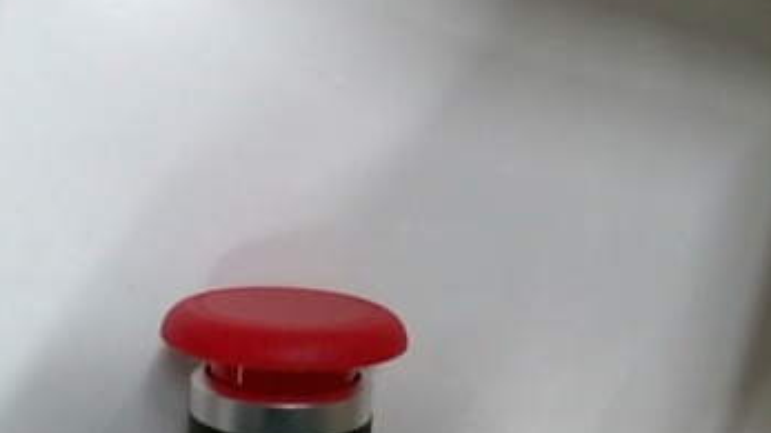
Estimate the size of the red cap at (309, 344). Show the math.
Real size ≈ 3.8 cm
Edges: (167, 344), (407, 344)
Size in pixels = 407 − 167 = 240 px
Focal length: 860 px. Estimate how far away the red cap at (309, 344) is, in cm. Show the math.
Depth = focal length × real size / size in pixels = 860 × 3.8 / 240 = 13.6 cm
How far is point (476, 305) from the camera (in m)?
0.166
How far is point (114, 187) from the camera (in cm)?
15.2
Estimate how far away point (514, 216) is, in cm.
16.6
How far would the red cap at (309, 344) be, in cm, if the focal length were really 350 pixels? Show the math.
Depth = focal length × real size / size in pixels = 350 × 3.8 / 240 = 5.5 cm
